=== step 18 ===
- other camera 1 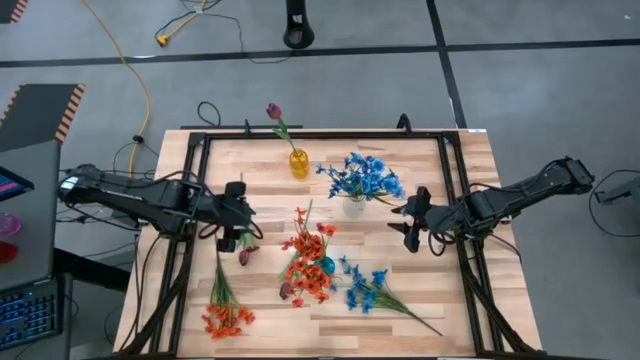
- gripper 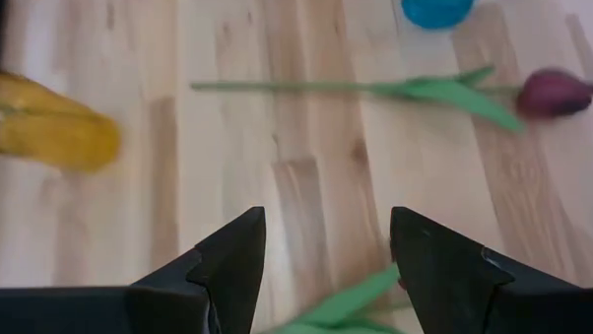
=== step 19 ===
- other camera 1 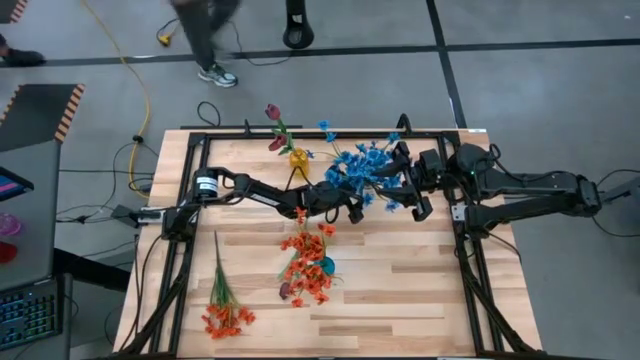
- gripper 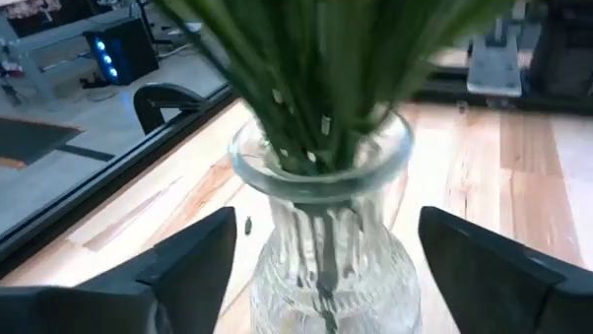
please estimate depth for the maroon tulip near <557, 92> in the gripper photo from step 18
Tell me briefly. Approximately 227 mm.
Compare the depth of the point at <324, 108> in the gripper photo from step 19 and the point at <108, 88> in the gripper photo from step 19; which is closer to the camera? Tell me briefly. The point at <324, 108> in the gripper photo from step 19 is closer.
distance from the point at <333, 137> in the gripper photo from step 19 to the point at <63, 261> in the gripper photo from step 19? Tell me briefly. Approximately 260 mm.
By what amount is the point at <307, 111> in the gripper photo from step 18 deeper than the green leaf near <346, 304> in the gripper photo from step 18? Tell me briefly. 41 mm behind.
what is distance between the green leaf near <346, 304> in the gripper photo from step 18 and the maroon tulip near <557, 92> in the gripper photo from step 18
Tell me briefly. That's roughly 220 mm.
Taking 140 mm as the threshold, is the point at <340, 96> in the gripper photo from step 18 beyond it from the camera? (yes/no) Yes.
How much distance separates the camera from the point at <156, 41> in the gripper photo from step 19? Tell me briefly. The depth is 3471 mm.
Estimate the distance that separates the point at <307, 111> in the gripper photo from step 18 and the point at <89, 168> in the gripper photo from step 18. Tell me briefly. About 219 mm.
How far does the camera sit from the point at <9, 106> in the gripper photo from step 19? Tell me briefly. Looks like 2801 mm.
